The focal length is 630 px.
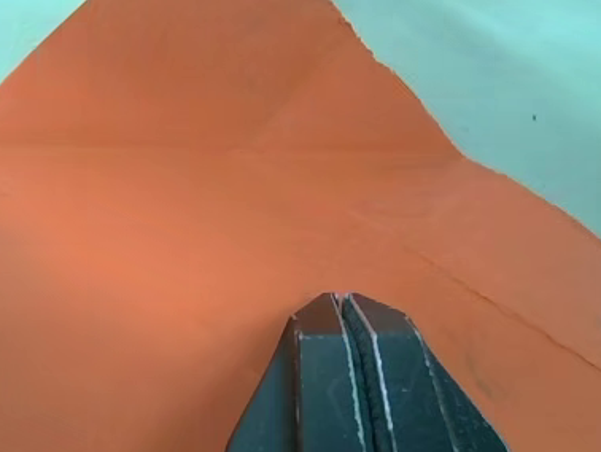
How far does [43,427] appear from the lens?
83 millimetres

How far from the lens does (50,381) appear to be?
0.286ft

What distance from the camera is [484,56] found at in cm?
15.7

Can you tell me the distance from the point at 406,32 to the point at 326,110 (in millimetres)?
37

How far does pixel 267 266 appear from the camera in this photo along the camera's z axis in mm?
106

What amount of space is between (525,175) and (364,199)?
4.0cm

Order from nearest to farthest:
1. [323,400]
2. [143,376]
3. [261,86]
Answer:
[323,400] < [143,376] < [261,86]

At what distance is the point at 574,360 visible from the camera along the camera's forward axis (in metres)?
0.106

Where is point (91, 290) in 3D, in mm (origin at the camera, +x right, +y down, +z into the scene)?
(-33, 10, 97)

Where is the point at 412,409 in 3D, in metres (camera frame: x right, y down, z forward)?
(0.012, 0.019, 0.065)

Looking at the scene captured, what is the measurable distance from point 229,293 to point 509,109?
8.3cm

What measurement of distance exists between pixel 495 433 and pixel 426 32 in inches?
4.52

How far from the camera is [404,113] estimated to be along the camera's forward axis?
0.139 m

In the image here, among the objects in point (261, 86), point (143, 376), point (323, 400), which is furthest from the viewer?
point (261, 86)

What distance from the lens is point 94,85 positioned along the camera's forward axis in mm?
118

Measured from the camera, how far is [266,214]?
113mm

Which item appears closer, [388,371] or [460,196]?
[388,371]

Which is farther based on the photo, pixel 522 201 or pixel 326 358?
pixel 522 201

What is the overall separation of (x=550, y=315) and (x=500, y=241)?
0.017m

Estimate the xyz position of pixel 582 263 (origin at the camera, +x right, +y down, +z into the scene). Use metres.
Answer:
(0.055, 0.007, 0.121)

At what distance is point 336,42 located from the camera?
0.139 meters

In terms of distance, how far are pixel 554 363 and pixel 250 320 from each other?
5.2 cm
